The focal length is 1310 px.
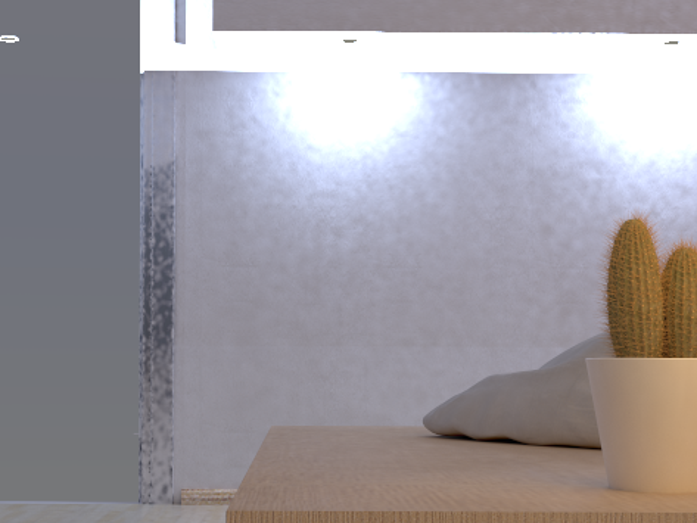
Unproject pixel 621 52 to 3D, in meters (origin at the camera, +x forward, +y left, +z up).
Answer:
(4.03, -0.82, 0.63)

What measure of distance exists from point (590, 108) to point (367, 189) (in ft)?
2.35

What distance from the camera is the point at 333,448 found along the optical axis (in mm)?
1894

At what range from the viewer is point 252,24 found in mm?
3779

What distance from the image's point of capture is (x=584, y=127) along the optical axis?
4.02 m

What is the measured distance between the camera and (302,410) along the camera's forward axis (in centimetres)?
392

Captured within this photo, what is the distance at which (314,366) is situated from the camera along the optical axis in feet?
12.9

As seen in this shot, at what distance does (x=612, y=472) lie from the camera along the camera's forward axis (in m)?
1.30

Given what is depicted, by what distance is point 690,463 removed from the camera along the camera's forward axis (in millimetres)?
1269

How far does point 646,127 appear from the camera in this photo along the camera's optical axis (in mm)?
4022

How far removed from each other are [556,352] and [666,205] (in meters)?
0.56

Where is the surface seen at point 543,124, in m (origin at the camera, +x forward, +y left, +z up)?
(4.01, -0.59, 0.41)

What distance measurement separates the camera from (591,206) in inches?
157

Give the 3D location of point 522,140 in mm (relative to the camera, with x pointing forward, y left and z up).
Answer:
(4005, -524, 362)

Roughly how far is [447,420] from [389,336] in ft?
5.88

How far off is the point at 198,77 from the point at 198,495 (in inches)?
49.7

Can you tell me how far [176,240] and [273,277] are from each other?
0.31 m

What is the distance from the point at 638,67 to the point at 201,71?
132 cm
